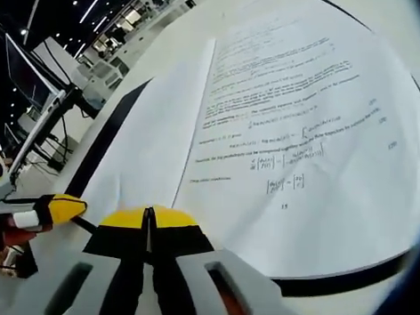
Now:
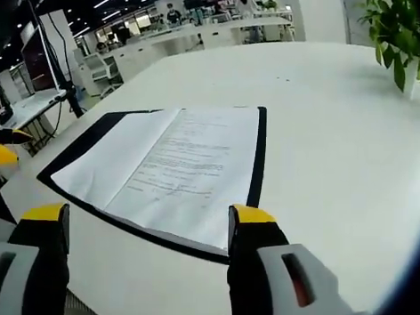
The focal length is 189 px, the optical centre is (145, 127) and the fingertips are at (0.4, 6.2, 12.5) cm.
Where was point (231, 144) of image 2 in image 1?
[325, 34]
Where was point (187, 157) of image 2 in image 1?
[275, 78]
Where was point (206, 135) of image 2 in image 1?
[280, 40]
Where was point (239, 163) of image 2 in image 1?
[363, 48]
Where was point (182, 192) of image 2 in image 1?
[323, 140]
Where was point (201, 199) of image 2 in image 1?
[373, 130]
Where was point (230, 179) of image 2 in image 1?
[381, 71]
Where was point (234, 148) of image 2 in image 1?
[332, 36]
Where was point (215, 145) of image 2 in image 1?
[305, 44]
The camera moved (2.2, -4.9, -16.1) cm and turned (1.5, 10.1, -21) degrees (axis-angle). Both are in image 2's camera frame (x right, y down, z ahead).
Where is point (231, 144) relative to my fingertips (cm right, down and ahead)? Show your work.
Match in image 1: (325, 34)
Lens distortion: too large to triangulate
Estimated depth ≈ 28.3 cm
Right of the camera ≈ 14.1 cm
Down from the camera ≈ 2.8 cm
Offset = (right, down, depth) - fingertips = (14.1, 2.8, 28.3) - (0.4, 6.2, 12.5) = (13.7, -3.4, 15.8) cm
Is that point where the fingertips would close? no
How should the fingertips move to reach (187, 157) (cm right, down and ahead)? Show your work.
Match in image 1: (275, 78)
Lens distortion: too large to triangulate
Estimated depth ≈ 29.9 cm
Right of the camera ≈ 6.8 cm
Down from the camera ≈ 4.8 cm
Offset = (right, down, depth) - fingertips = (6.8, 4.8, 29.9) - (0.4, 6.2, 12.5) = (6.4, -1.4, 17.4) cm
Is that point where the fingertips would close? no
